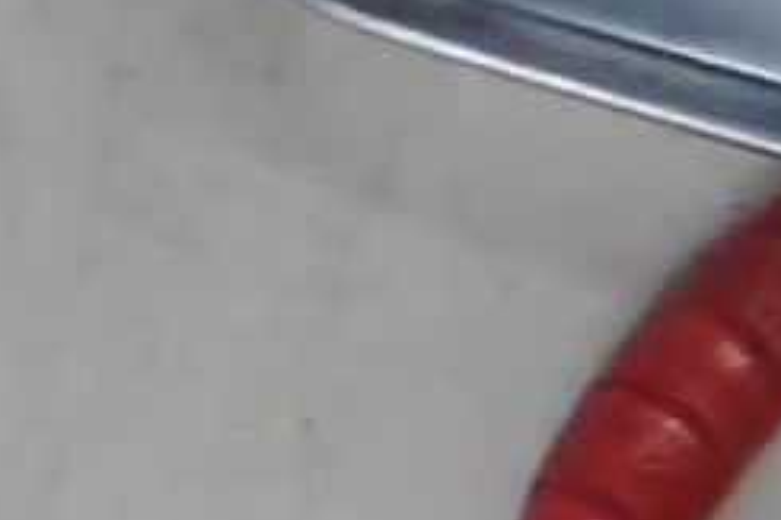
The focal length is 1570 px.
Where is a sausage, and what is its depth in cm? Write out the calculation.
Location: (753, 330)
Opposite edges: (637, 325), (767, 438)
Apparent span = √((767 − 637)² + (438 − 325)²) = 172 px
Real span ≈ 2.7 cm
Depth = focal length × real span ÷ apparent span = 1570 × 2.7 ÷ 172 = 24.6 cm
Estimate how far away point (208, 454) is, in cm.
30.0
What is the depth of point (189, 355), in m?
0.300
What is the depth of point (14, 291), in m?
0.312
